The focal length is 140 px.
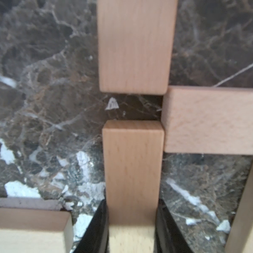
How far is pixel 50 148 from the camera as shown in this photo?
3.39 inches

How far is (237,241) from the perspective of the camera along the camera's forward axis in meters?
0.099

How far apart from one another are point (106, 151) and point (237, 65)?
76 millimetres

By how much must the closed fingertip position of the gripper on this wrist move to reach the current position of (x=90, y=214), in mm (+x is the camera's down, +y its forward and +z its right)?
(8, 8, -30)

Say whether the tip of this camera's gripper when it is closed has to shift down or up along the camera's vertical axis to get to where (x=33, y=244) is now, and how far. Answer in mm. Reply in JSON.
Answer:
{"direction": "down", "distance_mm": 19}

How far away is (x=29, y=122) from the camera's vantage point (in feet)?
0.266

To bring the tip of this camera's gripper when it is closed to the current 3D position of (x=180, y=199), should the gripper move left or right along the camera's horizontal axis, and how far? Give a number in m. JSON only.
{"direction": "right", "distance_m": 0.034}

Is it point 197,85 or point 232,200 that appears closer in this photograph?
point 197,85

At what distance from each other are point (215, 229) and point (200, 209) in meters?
0.025

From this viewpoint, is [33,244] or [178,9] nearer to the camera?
[178,9]

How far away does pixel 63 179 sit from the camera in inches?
3.68

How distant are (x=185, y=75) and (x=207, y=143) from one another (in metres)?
0.033

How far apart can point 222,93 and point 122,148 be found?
0.050m

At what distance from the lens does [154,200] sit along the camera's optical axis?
0.076 meters

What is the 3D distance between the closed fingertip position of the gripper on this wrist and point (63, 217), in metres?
0.047

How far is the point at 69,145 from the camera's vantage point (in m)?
0.085

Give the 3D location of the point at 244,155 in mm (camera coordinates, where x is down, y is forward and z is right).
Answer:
(17, 87, 74)

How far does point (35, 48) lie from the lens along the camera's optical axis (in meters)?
0.069

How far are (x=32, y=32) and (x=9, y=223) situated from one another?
10.5cm

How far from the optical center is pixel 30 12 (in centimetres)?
6.4

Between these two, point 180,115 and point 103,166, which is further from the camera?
point 103,166

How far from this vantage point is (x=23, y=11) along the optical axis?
0.211ft

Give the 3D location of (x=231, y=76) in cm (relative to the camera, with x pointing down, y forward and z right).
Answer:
(-2.4, 7.1, 5.4)

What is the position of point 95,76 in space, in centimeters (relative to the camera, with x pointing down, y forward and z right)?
(-2.4, 7.3, -1.5)

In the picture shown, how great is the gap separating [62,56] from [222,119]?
8.0cm
